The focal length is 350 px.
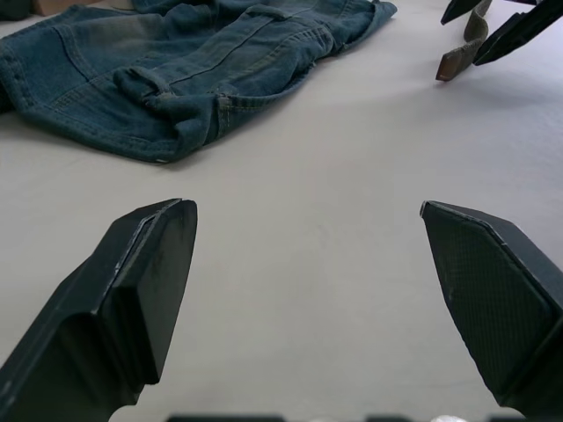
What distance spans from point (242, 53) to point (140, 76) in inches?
4.11

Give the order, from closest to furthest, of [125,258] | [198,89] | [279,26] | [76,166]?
[125,258], [76,166], [198,89], [279,26]

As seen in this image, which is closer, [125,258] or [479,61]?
[125,258]

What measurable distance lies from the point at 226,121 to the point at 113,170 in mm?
88

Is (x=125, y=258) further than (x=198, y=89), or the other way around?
(x=198, y=89)

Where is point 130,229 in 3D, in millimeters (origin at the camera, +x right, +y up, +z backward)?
(-30, -4, -70)

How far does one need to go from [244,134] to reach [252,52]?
0.427ft

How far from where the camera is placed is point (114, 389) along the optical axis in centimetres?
6.4

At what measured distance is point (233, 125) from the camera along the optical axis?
26.6 centimetres

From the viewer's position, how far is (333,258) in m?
0.176

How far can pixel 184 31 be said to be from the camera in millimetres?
427

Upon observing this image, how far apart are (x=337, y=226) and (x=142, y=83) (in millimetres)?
213

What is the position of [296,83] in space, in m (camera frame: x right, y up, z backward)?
(0.015, 0.120, -0.325)

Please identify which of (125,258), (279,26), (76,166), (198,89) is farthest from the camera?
(279,26)

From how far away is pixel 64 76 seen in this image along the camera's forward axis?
0.975ft

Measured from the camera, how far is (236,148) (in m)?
0.249

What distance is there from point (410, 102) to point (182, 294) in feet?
0.945

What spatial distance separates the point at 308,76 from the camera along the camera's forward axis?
343 millimetres

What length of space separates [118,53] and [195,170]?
0.688 ft

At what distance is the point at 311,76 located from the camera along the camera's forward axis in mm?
345

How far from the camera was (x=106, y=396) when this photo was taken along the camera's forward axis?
0.204 ft

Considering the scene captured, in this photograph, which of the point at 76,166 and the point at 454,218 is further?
the point at 76,166

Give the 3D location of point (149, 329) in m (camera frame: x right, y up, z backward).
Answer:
(-0.024, -0.022, -0.063)
